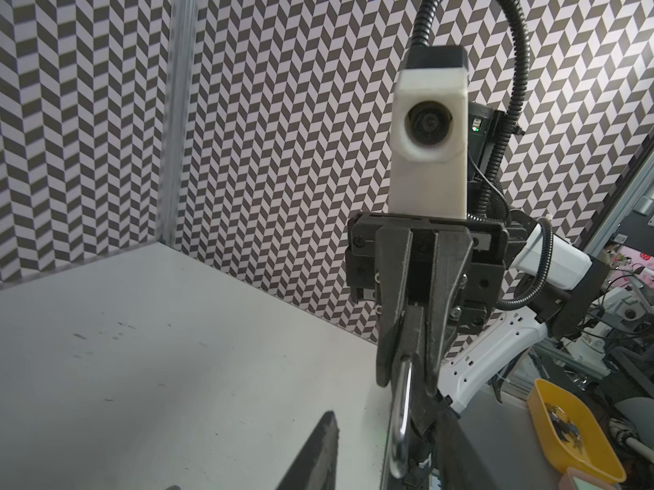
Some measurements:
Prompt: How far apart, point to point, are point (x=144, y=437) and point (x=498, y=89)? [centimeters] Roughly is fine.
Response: 82 cm

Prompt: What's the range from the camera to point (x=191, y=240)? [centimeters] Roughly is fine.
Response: 89 cm

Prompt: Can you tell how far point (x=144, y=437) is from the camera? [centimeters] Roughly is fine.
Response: 41 cm

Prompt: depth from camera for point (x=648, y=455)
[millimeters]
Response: 590 mm

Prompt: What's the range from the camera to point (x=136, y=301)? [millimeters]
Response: 627 mm

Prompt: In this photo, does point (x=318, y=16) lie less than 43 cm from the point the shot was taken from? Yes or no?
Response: No

